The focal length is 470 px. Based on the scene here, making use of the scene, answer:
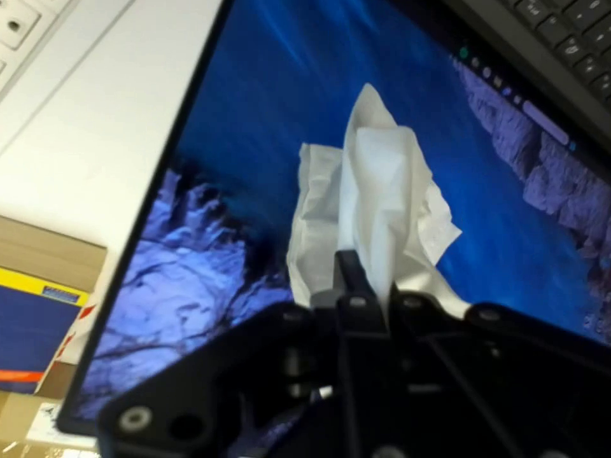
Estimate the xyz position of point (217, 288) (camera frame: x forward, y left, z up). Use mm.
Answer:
(179, 34, -23)

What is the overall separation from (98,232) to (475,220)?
0.870 ft

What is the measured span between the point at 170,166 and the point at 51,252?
21.8cm

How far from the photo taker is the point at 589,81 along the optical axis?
0.852ft

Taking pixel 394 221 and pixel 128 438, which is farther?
pixel 394 221

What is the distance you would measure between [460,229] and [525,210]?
0.183 ft

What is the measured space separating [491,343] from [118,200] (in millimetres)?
276

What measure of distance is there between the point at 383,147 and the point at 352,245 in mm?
36

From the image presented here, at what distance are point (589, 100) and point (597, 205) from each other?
0.09 metres

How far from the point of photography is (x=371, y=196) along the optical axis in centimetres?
16.1

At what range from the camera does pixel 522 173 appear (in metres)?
0.28

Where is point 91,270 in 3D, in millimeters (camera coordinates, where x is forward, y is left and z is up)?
(343, 162, -31)

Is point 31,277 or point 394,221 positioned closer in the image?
point 394,221

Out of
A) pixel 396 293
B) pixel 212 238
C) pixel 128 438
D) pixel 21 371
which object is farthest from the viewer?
pixel 21 371

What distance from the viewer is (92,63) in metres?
0.24

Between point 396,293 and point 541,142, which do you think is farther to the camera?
point 541,142

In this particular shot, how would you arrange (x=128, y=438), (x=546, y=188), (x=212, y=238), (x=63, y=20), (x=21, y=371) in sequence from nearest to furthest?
(x=128, y=438)
(x=212, y=238)
(x=63, y=20)
(x=546, y=188)
(x=21, y=371)

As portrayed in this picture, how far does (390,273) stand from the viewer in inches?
5.69

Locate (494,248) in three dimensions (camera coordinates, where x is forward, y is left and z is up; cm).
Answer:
(27.6, -10.7, -1.1)

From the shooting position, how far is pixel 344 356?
98 millimetres

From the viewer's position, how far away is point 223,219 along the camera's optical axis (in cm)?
17.9

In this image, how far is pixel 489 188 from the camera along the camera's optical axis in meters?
0.27

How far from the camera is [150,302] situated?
0.541ft
